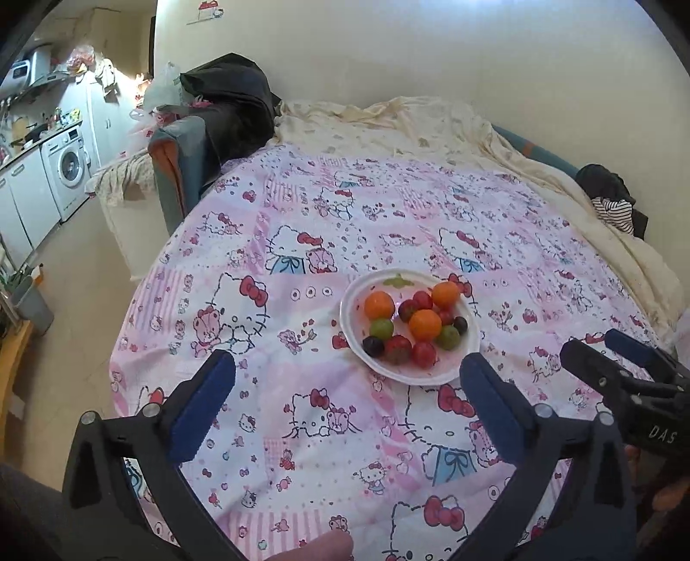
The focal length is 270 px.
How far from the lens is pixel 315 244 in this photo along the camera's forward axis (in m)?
0.44

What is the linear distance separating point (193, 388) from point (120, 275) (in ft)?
3.62

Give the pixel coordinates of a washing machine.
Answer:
(69, 166)

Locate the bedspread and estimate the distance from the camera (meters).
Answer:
(328, 242), 0.455 meters

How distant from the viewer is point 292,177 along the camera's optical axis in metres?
0.64

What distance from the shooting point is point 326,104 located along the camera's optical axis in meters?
1.30

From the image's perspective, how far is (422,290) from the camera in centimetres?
40.8

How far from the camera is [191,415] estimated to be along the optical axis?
0.209ft

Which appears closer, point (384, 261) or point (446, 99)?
point (384, 261)

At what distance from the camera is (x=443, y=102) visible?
1283 millimetres

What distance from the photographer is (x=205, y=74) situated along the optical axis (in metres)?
0.79

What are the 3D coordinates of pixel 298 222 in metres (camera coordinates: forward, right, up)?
(0.491, -0.092, 0.105)

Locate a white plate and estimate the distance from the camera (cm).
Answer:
[447, 362], 32.0 cm

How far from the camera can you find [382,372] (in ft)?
0.91

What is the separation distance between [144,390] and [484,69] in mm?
2144

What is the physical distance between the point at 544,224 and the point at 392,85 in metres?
1.26

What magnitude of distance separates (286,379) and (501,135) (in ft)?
5.22

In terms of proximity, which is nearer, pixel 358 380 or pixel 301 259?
pixel 358 380

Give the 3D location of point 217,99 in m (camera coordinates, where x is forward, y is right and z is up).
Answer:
(0.845, -0.548, 0.754)

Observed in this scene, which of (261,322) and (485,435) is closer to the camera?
(485,435)
